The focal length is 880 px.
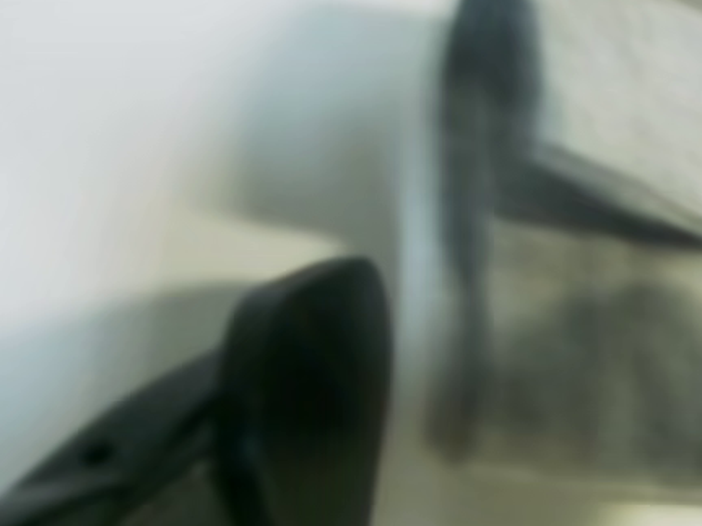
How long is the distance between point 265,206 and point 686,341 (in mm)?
61

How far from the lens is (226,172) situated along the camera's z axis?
0.127 meters

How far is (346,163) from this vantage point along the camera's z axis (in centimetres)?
12.9

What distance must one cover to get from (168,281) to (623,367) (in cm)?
6.1

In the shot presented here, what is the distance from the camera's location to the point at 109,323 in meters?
0.122

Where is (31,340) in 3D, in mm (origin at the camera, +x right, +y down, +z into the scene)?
(-37, 10, 121)

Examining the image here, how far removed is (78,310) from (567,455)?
0.065 m

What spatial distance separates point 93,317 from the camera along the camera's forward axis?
0.122 m

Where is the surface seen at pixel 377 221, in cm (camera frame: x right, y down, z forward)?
(0.4, -0.6, 12.7)

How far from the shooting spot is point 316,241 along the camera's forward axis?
0.126 meters

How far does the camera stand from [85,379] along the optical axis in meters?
0.121

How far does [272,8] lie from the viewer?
132 millimetres

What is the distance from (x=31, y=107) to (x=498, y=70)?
58 millimetres

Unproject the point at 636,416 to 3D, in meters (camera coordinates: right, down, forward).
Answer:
(0.040, 0.022, 0.121)

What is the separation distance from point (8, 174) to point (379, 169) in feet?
0.144

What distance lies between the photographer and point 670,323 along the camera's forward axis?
12.1 cm

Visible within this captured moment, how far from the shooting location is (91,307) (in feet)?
0.402
